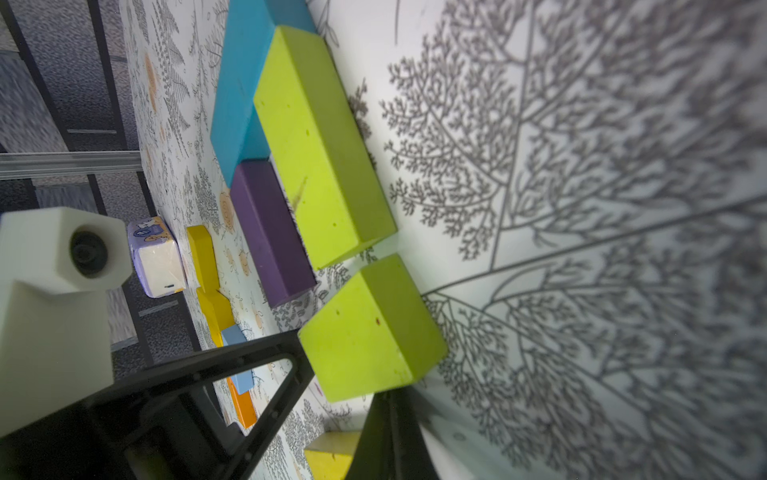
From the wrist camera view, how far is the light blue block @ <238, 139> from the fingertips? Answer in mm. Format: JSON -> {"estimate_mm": 110}
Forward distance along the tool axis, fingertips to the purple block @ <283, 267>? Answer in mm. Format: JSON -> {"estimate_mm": 35}
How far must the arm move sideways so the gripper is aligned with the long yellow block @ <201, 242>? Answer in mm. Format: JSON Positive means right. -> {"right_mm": -182}
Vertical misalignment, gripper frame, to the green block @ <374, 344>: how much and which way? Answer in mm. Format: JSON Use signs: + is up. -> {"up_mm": 32}
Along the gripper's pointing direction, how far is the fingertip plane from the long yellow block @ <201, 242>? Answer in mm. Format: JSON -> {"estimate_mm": 168}
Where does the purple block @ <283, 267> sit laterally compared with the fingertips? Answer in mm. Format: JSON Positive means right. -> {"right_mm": -45}
